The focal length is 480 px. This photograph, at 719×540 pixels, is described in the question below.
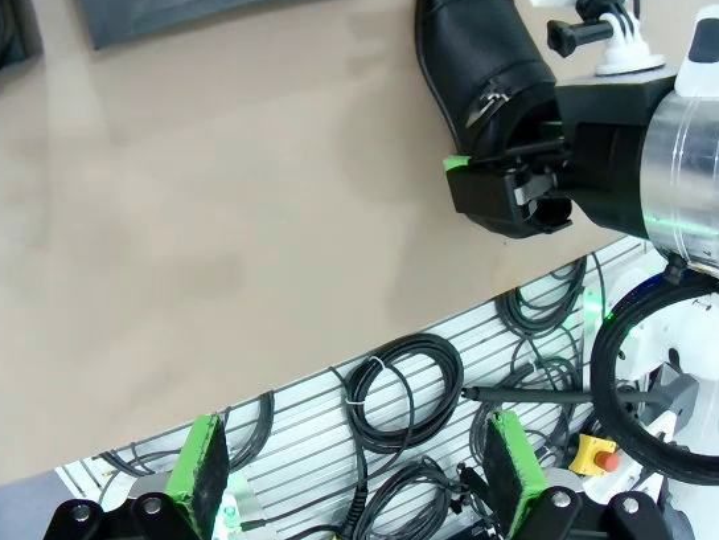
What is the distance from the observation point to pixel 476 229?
1.475ft

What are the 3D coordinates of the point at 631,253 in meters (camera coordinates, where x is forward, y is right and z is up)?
(0.759, 0.485, 0.034)

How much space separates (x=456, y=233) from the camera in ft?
1.453

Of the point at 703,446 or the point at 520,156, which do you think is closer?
the point at 520,156

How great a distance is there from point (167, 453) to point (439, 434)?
40.4 cm

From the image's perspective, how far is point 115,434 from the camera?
37.3 cm

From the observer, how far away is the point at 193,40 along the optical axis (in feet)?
1.032

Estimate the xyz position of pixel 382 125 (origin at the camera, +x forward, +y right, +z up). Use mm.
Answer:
(388, 20, 121)

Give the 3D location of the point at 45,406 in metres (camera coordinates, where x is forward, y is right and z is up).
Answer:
(0.342, -0.274, -0.117)

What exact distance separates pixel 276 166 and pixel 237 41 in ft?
0.340

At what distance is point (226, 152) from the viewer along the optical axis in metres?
0.348

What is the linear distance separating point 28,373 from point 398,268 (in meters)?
0.343

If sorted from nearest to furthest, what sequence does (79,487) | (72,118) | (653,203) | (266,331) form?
(653,203)
(72,118)
(266,331)
(79,487)

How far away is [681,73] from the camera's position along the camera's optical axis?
0.170m

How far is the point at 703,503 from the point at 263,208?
2.379 metres

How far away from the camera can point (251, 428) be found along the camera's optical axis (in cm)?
57.7

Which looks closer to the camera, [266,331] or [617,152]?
[617,152]

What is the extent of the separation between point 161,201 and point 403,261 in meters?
0.215

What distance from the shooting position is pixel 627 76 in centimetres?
19.1

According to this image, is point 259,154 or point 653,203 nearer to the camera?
point 653,203

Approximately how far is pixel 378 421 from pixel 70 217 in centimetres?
48.5

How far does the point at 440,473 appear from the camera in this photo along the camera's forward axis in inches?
27.79

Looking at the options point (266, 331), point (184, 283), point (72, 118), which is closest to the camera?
point (72, 118)
